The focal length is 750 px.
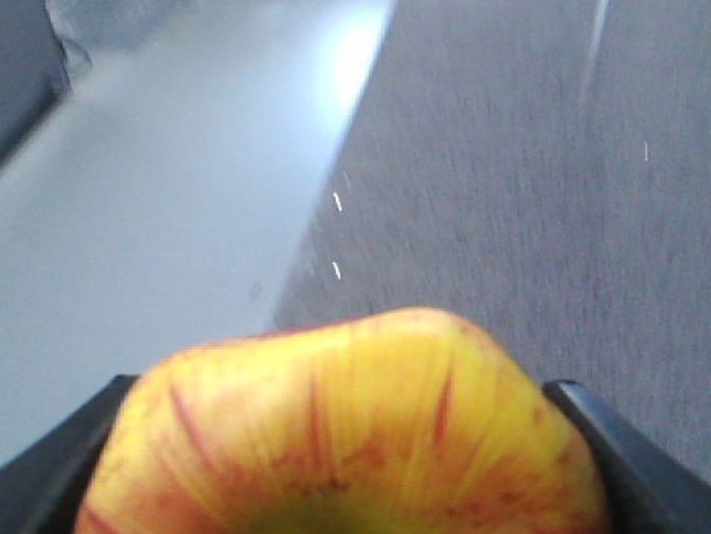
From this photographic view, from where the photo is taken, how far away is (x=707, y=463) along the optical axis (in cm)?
48.9

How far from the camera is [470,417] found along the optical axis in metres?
0.087

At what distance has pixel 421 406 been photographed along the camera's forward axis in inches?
3.39

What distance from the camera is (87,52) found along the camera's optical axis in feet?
8.325

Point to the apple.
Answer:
(339, 461)

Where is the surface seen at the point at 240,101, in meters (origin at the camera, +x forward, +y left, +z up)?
(2.312, 0.357, 0.512)

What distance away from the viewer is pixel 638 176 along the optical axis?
0.699 meters

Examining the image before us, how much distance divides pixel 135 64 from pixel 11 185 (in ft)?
2.143

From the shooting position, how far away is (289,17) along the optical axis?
2684mm

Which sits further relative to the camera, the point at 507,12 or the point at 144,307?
the point at 144,307

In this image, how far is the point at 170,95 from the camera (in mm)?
2340

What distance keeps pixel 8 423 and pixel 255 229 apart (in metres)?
0.712

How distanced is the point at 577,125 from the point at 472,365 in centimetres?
71.5

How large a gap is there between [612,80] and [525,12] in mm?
168

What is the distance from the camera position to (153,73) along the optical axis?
2435mm

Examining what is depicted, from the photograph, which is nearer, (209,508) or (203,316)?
(209,508)

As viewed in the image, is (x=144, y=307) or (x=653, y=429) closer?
(x=653, y=429)

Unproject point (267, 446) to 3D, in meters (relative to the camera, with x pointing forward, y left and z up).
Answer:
(0.085, 0.010, -0.020)
